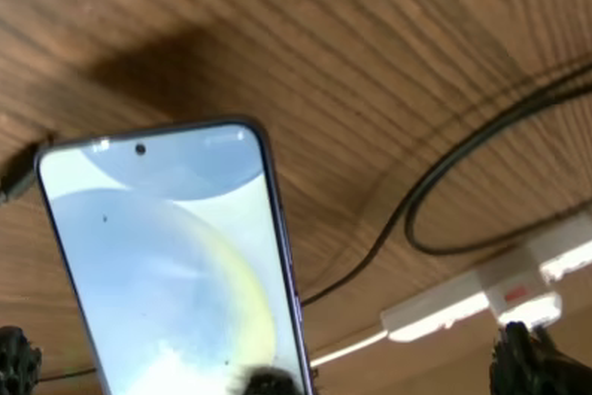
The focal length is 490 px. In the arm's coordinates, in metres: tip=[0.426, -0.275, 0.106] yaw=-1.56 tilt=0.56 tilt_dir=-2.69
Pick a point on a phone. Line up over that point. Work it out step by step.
Phone: at (160, 196)
Spot straight below the gripper: (178, 14)
Offset right in the picture ≈ -0.017 m
Offset up in the picture ≈ -0.025 m
Picture right, in the arm's axes = (cos(yaw), sin(yaw)) = (cos(-1.56), sin(-1.56)) = (0.011, -1.000)
Picture up, in the arm's axes = (-sin(yaw), cos(yaw)) = (1.000, 0.011)
Move = offset right × picture right + offset up × picture up = -0.017 × (0.011, -1.000) + (-0.025) × (1.000, 0.011) = (-0.025, 0.017) m
Goal = tip + move = (0.426, -0.275) + (-0.025, 0.017) = (0.401, -0.258) m
Length of the move = √((-0.025)² + 0.017²) = 0.030 m
Lined up before the move (within 0.02 m)? 0.030 ≥ 0.02, so no
